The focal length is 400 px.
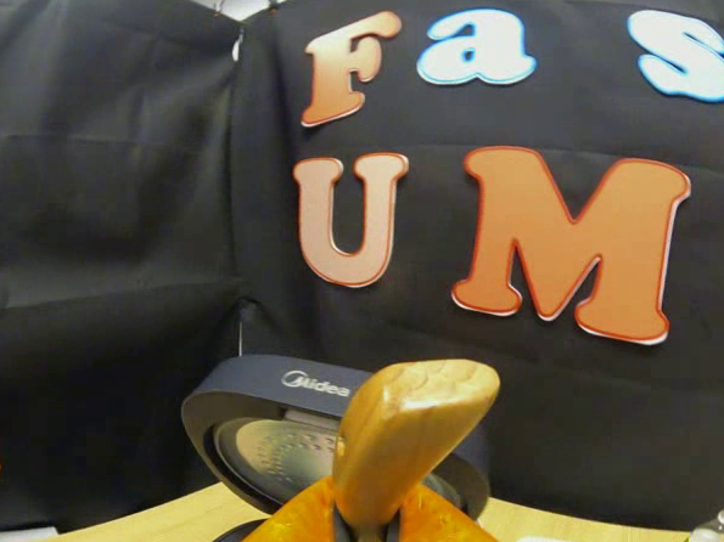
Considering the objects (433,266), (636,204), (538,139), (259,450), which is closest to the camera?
(259,450)

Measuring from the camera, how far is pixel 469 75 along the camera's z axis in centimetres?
58.2

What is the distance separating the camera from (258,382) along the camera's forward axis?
181mm

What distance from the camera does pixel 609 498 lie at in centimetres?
45.6

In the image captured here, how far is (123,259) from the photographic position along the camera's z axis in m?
0.791

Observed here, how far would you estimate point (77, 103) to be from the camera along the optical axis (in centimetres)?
65.2

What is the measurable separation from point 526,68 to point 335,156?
1.377ft

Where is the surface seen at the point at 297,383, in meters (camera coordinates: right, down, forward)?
(-0.031, 0.061, 0.177)

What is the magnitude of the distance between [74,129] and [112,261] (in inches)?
15.11

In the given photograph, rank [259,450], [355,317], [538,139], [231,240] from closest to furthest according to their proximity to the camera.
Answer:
[259,450]
[538,139]
[355,317]
[231,240]

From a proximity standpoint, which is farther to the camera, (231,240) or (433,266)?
(231,240)

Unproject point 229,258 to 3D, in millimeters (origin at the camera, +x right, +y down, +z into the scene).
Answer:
(-330, -40, 928)

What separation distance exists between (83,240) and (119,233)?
9.4 centimetres

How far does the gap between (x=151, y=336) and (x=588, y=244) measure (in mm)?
936

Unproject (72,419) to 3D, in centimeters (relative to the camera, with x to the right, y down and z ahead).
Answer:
(-72.3, 40.0, 69.5)

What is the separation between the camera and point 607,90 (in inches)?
18.14

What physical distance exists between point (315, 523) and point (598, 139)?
624 millimetres

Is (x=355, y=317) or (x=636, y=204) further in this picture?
(x=355, y=317)

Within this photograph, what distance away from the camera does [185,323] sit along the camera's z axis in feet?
2.948

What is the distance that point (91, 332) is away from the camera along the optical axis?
2.343ft

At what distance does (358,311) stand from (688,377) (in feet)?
1.999

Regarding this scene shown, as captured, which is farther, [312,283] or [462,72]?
[312,283]

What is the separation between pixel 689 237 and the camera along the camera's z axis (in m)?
0.411
